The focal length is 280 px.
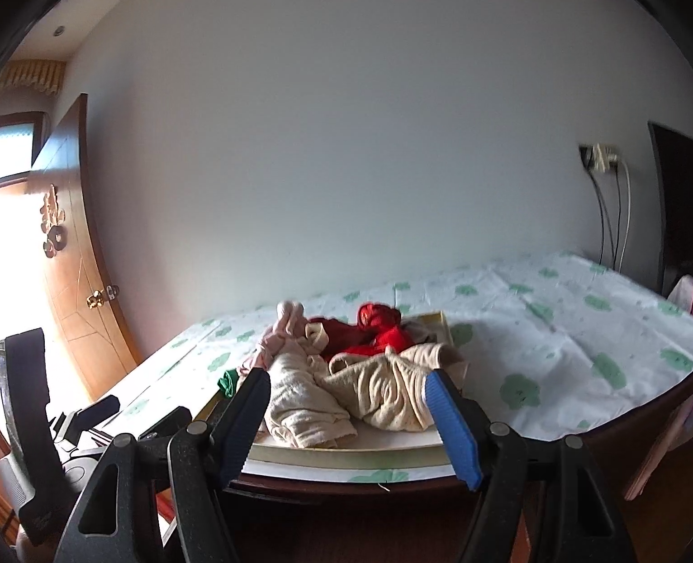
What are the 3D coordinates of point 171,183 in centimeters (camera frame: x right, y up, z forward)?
(-59.5, 34.6, 77.6)

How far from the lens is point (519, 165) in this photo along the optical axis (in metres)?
0.607

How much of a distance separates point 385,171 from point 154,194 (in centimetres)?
79.8

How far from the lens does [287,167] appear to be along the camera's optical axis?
716mm

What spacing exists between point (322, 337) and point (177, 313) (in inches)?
31.91

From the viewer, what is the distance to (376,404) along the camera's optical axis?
9.59 inches

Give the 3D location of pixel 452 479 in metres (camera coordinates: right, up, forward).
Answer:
(0.088, -0.162, 0.176)

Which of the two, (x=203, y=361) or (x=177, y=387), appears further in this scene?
(x=203, y=361)

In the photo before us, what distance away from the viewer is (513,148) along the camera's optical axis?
1.961 feet

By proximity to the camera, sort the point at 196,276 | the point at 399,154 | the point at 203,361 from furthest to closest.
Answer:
the point at 196,276
the point at 399,154
the point at 203,361

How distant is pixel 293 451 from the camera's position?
8.44 inches

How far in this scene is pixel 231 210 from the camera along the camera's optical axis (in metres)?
0.774

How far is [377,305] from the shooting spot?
0.387m

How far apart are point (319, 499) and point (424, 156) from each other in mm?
732

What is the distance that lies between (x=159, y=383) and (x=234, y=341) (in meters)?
0.205

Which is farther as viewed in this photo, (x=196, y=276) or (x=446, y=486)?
(x=196, y=276)

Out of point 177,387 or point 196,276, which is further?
point 196,276

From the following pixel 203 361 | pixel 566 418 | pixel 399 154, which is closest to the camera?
pixel 566 418

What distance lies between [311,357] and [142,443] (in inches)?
10.05

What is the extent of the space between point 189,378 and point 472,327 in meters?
0.532

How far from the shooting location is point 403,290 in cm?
65.3

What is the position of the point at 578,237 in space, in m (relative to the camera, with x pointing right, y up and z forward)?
(0.695, 0.146, 0.613)

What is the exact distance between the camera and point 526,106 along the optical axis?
55.1cm
